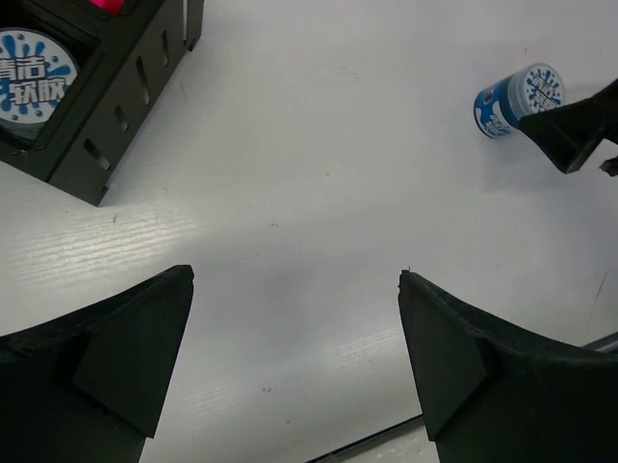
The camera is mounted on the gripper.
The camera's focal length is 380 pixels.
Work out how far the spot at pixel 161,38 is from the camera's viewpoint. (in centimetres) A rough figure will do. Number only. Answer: 26
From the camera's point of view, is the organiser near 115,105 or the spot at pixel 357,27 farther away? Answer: spot at pixel 357,27
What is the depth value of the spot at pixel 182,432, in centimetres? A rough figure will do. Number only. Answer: 34
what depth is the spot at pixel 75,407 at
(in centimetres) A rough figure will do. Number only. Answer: 8
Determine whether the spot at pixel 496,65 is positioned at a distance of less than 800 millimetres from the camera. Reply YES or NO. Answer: YES
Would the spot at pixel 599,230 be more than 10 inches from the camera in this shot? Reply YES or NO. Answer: YES
